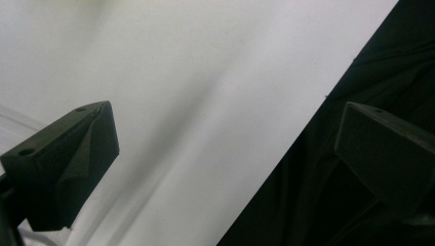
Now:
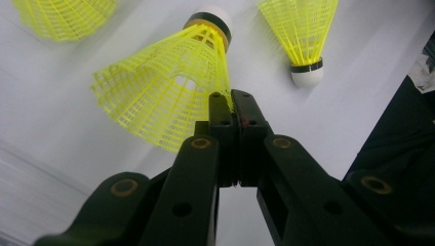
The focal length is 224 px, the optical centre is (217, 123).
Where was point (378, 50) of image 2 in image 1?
out of view
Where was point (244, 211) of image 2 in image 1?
[204, 129]
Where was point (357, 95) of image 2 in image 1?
out of view
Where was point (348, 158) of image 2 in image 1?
[340, 66]
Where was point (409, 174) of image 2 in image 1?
[412, 92]
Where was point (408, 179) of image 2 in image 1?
[409, 97]
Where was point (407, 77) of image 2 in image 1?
out of view
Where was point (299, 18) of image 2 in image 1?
out of view
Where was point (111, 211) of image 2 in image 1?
on the gripper
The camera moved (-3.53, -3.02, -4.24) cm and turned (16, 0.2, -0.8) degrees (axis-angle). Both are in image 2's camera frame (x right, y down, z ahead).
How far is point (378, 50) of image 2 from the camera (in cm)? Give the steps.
Match in image 1: out of view, so can't triangulate
Depth ≈ 23.4 cm
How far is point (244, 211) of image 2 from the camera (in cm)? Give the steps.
Match in image 1: (204, 129)
Lens distortion: small
With the camera's turn undone = (204, 129) rotated by (-16, -0.2, 0.8) degrees = (202, 194)
Disparity in x = 202 − 244 = -42 px
Pixels from centre = 202 − 217 = -15 px
Depth = (focal length × move right − pixels from centre × move ahead) / disparity = (224 × (-3.53) − (-15) × (-4.24)) / (-42) = (-790.72 − 63.6) / (-42) = -854.32 / (-42) = 20.3 cm
